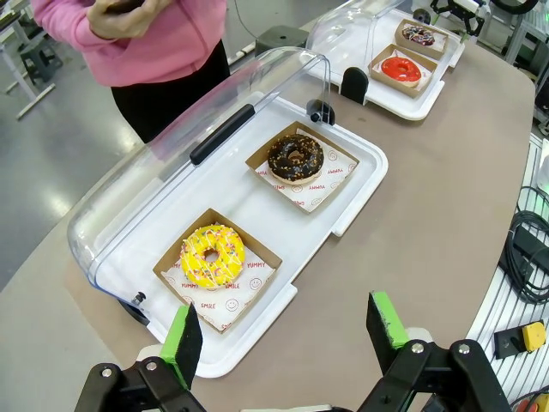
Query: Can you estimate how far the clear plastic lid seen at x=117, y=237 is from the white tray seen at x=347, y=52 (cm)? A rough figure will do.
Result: 52cm
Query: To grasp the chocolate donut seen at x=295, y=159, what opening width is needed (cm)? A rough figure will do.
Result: 9cm
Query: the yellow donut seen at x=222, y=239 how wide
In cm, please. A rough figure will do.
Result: 9cm
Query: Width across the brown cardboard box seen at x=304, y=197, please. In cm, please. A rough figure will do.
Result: 14cm
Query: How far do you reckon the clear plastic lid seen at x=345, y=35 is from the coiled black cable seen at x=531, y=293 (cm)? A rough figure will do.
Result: 68cm
